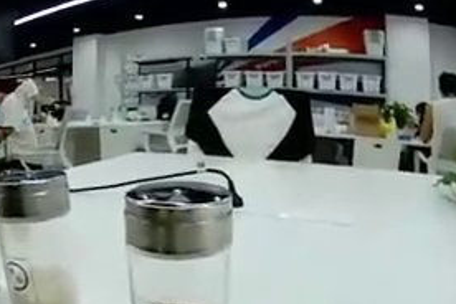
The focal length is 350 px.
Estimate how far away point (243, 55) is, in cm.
498.1
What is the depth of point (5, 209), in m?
0.198
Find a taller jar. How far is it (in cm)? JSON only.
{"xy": [179, 289], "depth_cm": 15.8}
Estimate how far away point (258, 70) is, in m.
4.986
